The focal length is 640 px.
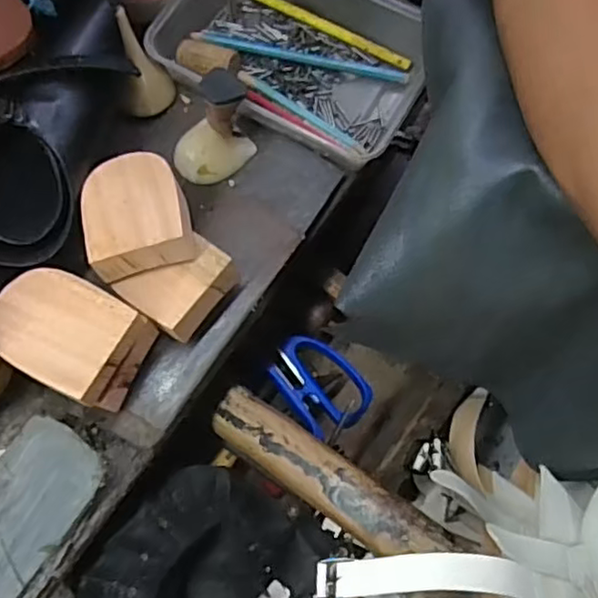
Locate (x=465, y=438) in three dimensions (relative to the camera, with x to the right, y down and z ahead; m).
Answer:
(0.115, 0.096, 0.441)

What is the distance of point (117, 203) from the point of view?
14.04 inches

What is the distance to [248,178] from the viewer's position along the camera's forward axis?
41.8 cm

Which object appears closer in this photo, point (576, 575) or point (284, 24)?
point (576, 575)

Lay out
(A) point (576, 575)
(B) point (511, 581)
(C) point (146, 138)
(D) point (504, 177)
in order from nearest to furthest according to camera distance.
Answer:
(D) point (504, 177) → (B) point (511, 581) → (A) point (576, 575) → (C) point (146, 138)

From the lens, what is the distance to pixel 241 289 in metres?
0.390

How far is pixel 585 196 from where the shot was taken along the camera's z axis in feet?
0.781

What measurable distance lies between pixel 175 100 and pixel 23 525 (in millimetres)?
281

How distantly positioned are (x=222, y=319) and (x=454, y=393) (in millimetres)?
188

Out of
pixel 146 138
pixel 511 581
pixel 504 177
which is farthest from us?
pixel 146 138

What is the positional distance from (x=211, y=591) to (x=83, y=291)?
191 mm

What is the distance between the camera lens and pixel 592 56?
0.241m

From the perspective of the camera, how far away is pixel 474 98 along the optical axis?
1.031ft

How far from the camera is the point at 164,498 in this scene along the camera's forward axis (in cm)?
39.4

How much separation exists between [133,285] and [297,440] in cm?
13.5

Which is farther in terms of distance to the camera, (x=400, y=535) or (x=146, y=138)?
(x=146, y=138)

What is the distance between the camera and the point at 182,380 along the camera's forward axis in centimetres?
37.2

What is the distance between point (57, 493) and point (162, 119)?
0.250 metres

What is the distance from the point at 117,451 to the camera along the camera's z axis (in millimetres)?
363

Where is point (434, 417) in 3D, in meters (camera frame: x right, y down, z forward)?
(0.096, 0.084, 0.456)

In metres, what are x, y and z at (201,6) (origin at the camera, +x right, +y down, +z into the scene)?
(-0.069, -0.206, 0.447)

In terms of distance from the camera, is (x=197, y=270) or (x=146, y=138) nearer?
(x=197, y=270)

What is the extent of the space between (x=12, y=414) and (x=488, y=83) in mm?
316
